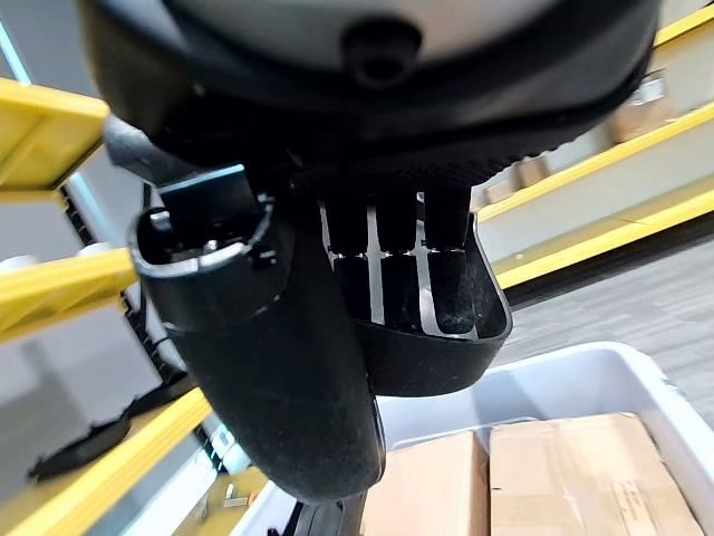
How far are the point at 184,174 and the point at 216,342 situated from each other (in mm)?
32

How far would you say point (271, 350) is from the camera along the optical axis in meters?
0.068

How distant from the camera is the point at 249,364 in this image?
6.9 cm

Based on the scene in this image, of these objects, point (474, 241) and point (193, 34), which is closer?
point (193, 34)

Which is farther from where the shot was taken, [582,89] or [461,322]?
[461,322]

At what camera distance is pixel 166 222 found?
0.061 m

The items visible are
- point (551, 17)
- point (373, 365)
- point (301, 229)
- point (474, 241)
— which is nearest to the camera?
point (551, 17)

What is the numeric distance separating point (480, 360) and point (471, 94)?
0.292ft

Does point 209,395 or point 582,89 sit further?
point 209,395

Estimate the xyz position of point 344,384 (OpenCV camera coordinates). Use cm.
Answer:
(-0.3, 2.5, 7.9)

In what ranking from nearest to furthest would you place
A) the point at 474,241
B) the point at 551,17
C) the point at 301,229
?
1. the point at 551,17
2. the point at 301,229
3. the point at 474,241

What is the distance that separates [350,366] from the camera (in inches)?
3.20

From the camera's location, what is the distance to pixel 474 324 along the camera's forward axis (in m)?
0.135

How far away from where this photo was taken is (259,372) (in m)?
0.070

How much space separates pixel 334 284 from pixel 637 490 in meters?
0.489

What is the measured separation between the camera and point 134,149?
0.193ft

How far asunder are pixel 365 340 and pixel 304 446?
31 millimetres

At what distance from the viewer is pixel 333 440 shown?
8.4 cm

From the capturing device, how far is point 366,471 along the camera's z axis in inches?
3.85

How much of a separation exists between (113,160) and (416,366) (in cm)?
9.0

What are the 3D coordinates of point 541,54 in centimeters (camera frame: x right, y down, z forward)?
(2.2, -2.7, 4.0)

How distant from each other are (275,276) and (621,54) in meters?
0.060

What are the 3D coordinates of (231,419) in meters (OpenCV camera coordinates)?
(-0.029, 0.032, 0.077)
